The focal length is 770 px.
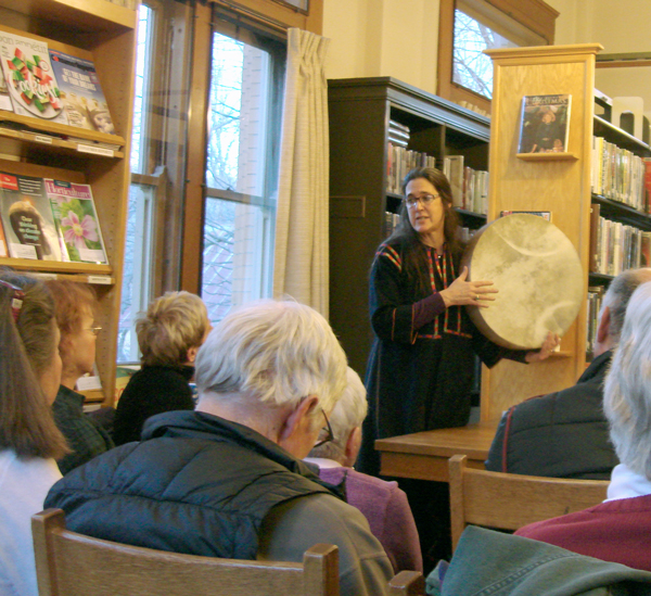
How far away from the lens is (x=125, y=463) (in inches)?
37.9

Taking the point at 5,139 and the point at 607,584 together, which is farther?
the point at 5,139

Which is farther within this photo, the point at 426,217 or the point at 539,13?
the point at 539,13

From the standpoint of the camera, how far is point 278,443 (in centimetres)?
114

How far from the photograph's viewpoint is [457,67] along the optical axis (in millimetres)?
5402

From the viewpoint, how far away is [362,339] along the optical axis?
3.98 m

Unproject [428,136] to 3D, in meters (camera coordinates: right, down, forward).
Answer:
(0.62, -0.98, 4.63)

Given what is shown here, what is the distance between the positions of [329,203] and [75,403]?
101 inches

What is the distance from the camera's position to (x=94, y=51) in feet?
9.23

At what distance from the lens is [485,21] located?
19.1ft

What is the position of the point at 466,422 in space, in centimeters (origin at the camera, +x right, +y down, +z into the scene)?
(49, 44, 270)

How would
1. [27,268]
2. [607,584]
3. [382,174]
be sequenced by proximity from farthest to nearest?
[382,174] > [27,268] > [607,584]

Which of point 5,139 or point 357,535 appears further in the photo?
point 5,139

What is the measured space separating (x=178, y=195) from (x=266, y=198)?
643 mm

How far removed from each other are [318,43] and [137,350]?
185cm

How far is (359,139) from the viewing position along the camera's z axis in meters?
4.07

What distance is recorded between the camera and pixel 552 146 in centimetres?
331

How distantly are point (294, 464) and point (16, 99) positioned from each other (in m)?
1.91

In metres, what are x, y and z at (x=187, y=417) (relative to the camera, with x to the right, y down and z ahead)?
(-0.18, 0.16, 1.02)

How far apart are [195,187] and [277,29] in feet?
3.31

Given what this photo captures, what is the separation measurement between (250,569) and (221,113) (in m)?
3.30

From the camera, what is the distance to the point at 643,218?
4.97 metres

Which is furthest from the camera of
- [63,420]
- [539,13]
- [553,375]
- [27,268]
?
[539,13]
